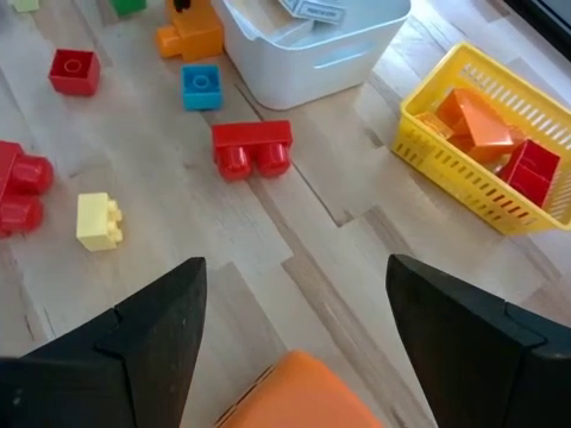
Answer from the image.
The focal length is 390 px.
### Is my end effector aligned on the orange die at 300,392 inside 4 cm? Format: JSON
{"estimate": false}

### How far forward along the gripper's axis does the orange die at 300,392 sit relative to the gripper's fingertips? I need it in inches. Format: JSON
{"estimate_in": 2.0}

